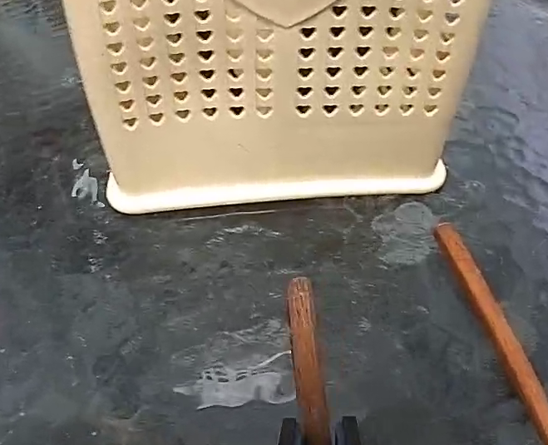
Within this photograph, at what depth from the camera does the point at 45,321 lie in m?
0.157

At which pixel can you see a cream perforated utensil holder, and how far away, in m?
(290, 17), 0.142 m

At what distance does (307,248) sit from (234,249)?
2.5 cm

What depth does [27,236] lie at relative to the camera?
18.5 centimetres

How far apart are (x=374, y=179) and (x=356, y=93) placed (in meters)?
0.040

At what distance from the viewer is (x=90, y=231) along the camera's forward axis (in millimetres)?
186

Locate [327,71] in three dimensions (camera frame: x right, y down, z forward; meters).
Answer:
(0.016, -0.049, 0.159)

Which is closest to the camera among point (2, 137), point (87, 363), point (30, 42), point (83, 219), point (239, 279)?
point (87, 363)

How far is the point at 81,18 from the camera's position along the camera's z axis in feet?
0.444

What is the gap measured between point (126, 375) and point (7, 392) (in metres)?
0.040

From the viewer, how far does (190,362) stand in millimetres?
146

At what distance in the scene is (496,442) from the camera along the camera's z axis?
0.124 meters

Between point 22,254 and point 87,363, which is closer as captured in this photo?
point 87,363

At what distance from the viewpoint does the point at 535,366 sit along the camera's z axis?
14.1 centimetres

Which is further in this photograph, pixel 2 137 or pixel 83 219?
pixel 2 137

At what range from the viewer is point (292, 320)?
0.150 m

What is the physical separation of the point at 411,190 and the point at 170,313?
10.3cm

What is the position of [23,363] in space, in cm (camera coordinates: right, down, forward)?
(-8.1, 4.2, 14.5)
